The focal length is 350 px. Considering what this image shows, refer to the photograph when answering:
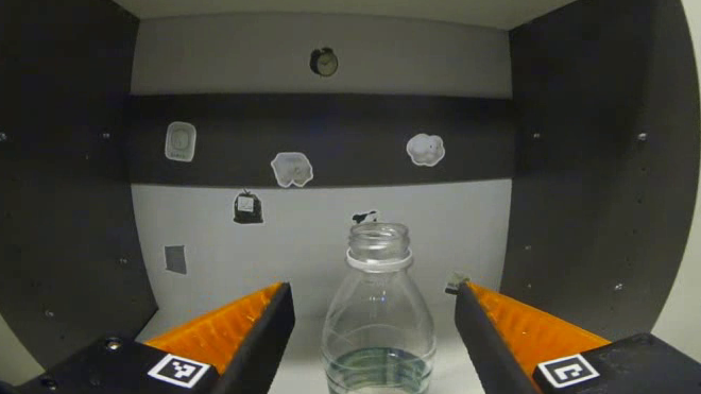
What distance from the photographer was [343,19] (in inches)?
12.94

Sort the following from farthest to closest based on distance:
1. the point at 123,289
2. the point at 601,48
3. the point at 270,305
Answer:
the point at 123,289
the point at 601,48
the point at 270,305

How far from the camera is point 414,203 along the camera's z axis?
39.2cm

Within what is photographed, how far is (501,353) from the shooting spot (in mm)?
95

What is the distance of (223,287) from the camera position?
39.5 centimetres

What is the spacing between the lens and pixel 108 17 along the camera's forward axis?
23.3cm

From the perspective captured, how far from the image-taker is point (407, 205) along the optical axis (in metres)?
0.391

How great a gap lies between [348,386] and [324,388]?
0.158 metres

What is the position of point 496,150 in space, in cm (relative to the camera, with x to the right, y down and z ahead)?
(18.0, -6.1, 38.8)

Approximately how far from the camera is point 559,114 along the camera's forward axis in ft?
0.970

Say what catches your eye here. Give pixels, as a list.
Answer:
- clear bottle (378, 340)

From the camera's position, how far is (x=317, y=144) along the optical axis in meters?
0.362

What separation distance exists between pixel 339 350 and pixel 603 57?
32.7 cm

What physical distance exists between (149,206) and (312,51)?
283 millimetres

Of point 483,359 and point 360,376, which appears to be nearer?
point 483,359

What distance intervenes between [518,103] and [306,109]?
25.8 centimetres

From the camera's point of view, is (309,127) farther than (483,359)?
Yes

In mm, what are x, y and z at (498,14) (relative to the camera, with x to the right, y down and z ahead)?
(166, -227, 300)
